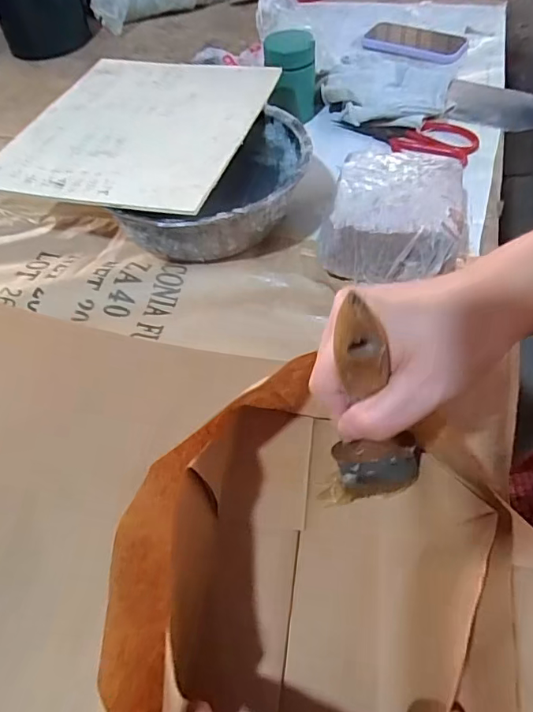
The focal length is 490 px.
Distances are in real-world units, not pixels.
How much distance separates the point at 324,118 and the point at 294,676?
0.63 meters

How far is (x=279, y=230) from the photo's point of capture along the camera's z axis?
50.6 cm

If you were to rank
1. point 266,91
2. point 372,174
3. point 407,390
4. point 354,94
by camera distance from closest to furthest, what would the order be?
1. point 407,390
2. point 372,174
3. point 266,91
4. point 354,94

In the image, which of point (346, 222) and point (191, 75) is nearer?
point (346, 222)

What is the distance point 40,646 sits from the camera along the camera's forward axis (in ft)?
0.89

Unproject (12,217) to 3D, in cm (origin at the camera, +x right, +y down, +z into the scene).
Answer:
(-30.2, -16.4, 58.5)

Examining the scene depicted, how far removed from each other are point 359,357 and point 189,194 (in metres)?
0.28

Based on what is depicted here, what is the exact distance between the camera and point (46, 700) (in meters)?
0.26

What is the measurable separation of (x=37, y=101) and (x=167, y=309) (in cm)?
53.2

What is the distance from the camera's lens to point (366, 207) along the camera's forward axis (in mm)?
432

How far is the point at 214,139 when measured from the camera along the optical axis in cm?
48.8

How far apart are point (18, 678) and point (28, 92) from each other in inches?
32.35

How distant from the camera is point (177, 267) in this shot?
0.48 meters

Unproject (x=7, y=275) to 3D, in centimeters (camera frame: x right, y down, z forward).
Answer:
(-26.4, -8.1, 50.1)

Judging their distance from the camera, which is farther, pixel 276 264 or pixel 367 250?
pixel 276 264

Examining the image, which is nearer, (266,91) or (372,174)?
(372,174)

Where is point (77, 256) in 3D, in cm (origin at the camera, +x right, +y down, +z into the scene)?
(-19.9, -10.4, 51.8)

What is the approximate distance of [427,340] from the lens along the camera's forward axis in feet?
0.71

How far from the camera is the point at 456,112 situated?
2.047 ft

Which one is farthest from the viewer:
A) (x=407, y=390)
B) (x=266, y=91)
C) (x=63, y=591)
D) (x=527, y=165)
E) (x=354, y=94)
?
(x=527, y=165)

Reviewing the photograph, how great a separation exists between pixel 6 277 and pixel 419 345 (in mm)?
441

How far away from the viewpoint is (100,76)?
1.981 ft

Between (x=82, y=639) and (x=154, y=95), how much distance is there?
53.6cm
